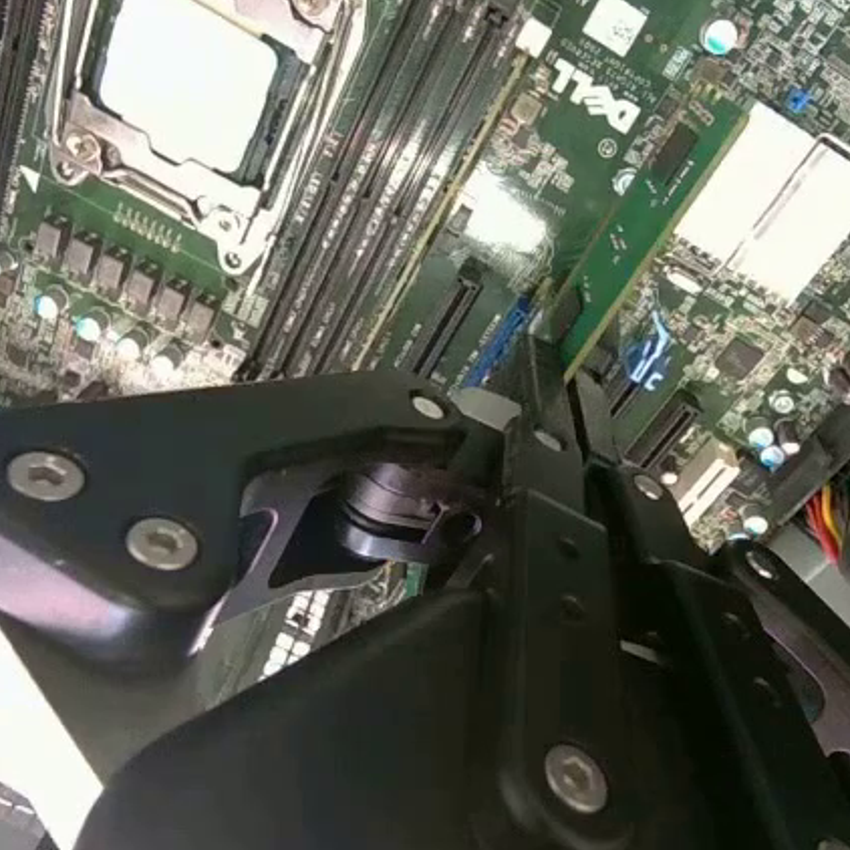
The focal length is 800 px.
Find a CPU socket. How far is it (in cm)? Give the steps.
Position in the image: (220, 53)
Endpoints: (87, 22), (323, 124)
Apparent span = sqrt((323 - 87)**2 + (124 - 22)**2) = 257 px
Actual span ~ 7.0 cm
Depth = focal length * actual span / apparent span = 800 * 7.0 / 257 = 21.8 cm
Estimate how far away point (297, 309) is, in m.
0.259
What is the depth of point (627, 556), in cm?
11.6
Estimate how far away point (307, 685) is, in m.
0.070
